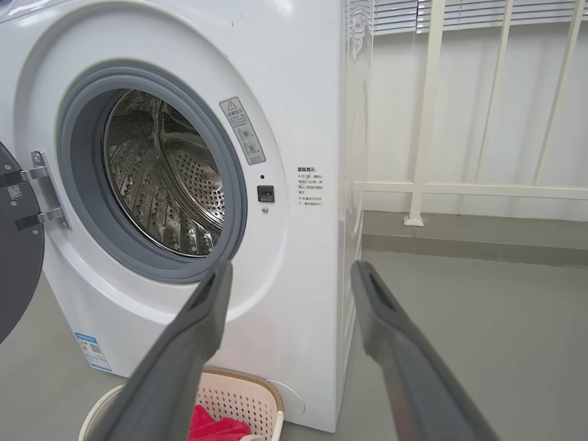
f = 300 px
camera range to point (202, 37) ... 31.5 centimetres.
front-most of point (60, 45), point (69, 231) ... Point (60, 45).
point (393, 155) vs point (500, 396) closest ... Point (500, 396).
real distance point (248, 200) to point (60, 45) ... 32.4 centimetres.
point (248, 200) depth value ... 39.6 centimetres.
